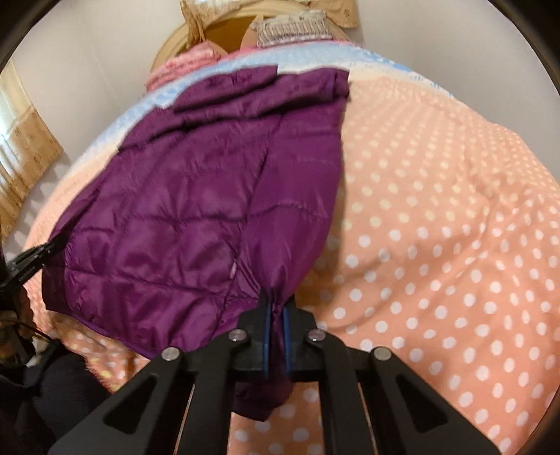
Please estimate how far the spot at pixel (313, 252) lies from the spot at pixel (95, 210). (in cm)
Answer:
26.8
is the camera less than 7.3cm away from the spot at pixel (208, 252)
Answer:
No.
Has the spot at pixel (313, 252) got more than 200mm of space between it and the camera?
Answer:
No.
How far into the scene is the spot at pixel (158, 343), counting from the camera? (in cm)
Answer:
12.6
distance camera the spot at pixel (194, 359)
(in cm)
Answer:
6.5
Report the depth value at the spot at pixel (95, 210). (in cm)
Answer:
20.3
